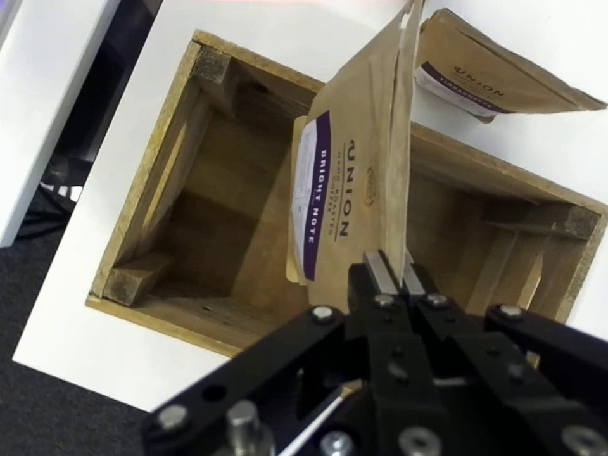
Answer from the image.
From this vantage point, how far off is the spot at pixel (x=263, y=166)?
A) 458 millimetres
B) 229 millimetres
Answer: A) 458 millimetres
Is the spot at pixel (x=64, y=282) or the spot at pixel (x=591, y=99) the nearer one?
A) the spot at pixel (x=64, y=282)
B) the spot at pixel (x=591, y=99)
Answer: B) the spot at pixel (x=591, y=99)
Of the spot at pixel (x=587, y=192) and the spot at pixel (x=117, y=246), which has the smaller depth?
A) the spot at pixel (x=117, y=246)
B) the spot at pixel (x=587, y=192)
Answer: A) the spot at pixel (x=117, y=246)
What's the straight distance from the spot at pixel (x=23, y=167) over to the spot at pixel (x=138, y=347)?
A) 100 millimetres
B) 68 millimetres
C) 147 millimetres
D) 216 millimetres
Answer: D) 216 millimetres
